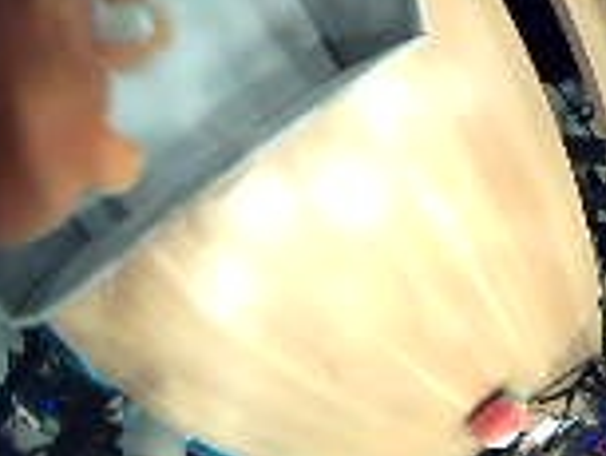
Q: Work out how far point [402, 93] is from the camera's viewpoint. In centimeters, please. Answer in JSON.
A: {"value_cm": 29}
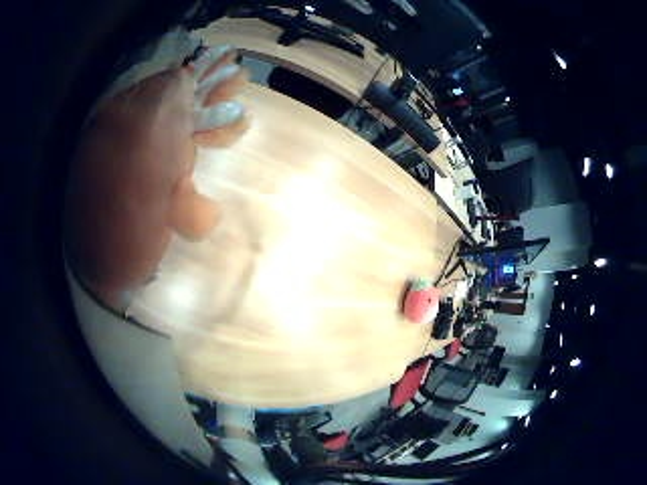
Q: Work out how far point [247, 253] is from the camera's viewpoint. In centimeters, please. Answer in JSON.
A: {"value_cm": 23}
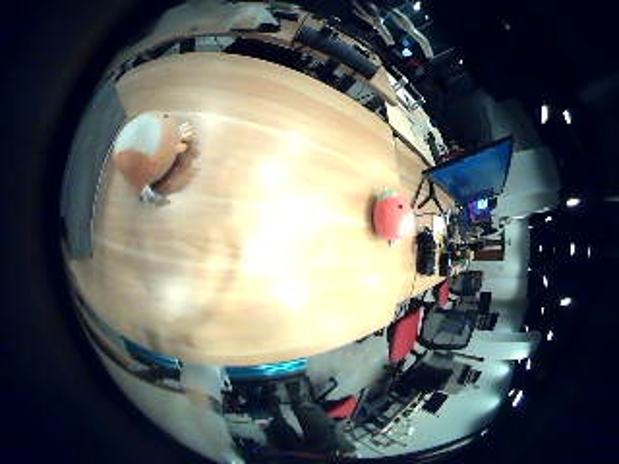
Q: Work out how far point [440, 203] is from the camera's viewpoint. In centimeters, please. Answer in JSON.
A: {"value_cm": 78}
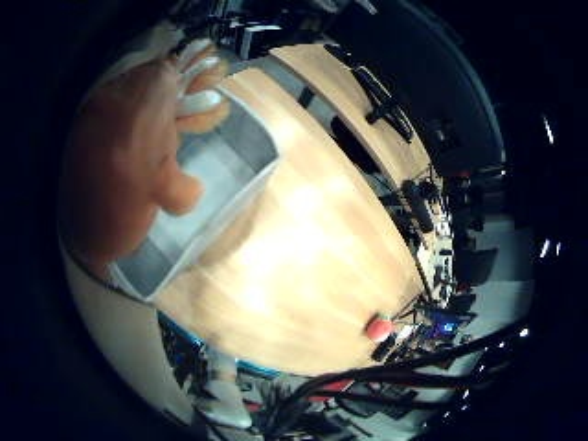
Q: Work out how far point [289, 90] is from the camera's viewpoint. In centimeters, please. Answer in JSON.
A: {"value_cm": 118}
